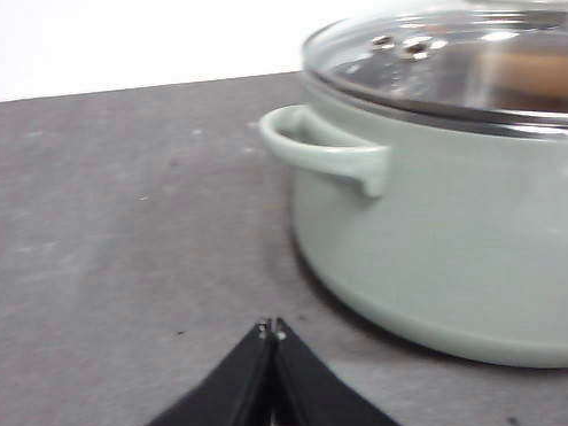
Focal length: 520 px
Input: Looking at this photo, is the steamer at (458, 231) or point (362, 339) farther from where the picture was taken?
Output: point (362, 339)
Input: Looking at this photo, what's the depth of point (442, 382)?
Output: 26.5 centimetres
Input: Let me know the depth of point (55, 168).
Output: 51.7 centimetres
Input: Compute the depth of point (275, 175) in camera coordinates.
Output: 48.2 centimetres
